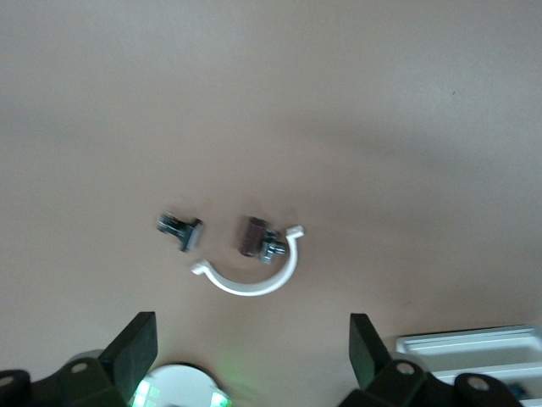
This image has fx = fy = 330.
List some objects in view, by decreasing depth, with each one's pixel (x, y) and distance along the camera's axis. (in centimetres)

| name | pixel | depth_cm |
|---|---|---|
| white plastic tray | [512, 354] | 65.5 |
| white curved handle | [266, 287] | 58.7 |

